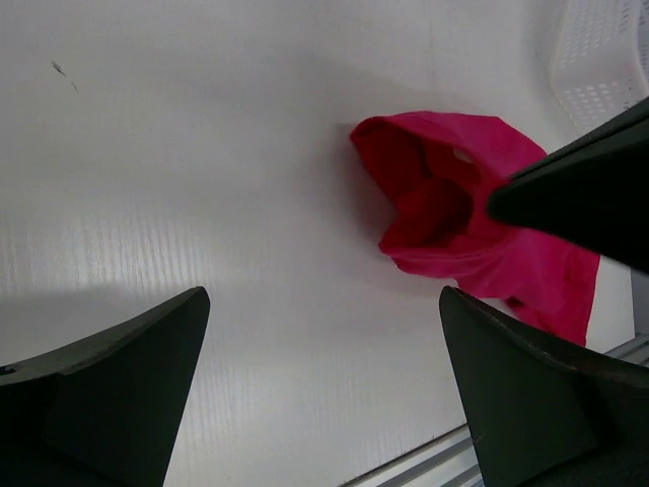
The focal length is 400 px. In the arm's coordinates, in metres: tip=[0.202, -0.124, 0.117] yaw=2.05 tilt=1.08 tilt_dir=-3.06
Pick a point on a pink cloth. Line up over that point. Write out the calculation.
Pink cloth: pixel (442, 200)
Where the gripper would land: (217, 288)
Offset right in the image: about 0.156 m
Offset up in the image: about 0.063 m
Image right, in the arm's axes = (cos(yaw), sin(yaw)) = (cos(2.05), sin(2.05)) = (-0.461, 0.887)
Image up, in the arm's axes = (-sin(yaw), cos(yaw)) = (-0.887, -0.461)
Move = offset right * image right + offset up * image up = 0.156 * (-0.461, 0.887) + 0.063 * (-0.887, -0.461) = (-0.128, 0.109) m
Target = tip + move = (0.202, -0.124) + (-0.128, 0.109) = (0.074, -0.015) m
Length of the move = sqrt((-0.128)^2 + 0.109^2) = 0.168 m
Already lined up (within 0.02 m)? 0.168 >= 0.02, so no
